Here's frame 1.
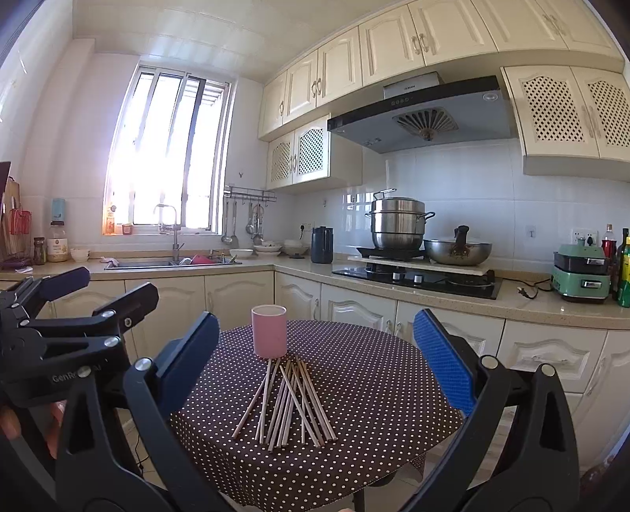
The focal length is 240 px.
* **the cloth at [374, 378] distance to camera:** 0.42 m
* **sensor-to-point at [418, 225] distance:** 1.05 m
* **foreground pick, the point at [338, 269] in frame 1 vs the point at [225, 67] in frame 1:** the point at [338, 269] in frame 1
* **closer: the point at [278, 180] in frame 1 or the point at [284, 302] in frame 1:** the point at [284, 302] in frame 1
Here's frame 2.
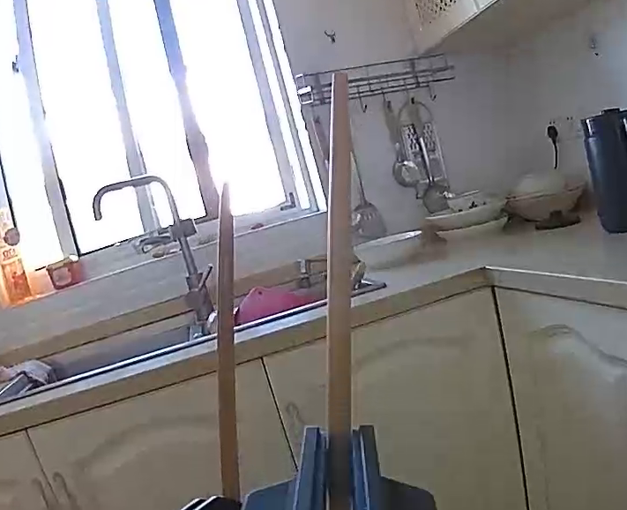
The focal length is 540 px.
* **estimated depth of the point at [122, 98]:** 1.44 m
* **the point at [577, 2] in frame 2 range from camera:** 1.13 m
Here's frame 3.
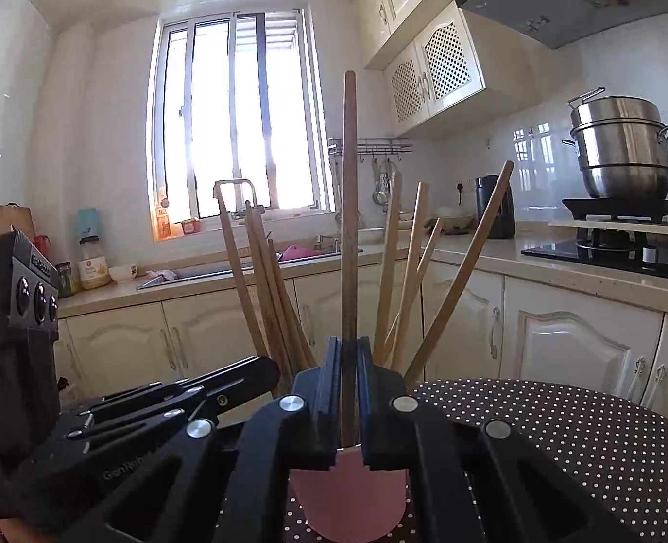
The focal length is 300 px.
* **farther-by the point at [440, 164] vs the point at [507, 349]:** 0.93 m
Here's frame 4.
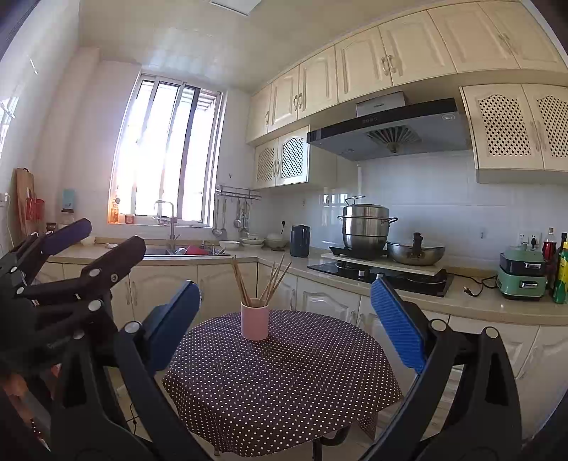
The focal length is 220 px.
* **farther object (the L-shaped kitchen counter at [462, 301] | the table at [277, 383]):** the L-shaped kitchen counter
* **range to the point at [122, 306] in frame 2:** 1.36 m
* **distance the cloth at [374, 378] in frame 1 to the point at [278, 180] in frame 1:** 1.68 m
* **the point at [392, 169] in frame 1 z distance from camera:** 1.46 m
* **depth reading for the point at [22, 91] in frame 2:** 1.38 m
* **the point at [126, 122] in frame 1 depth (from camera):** 1.22 m
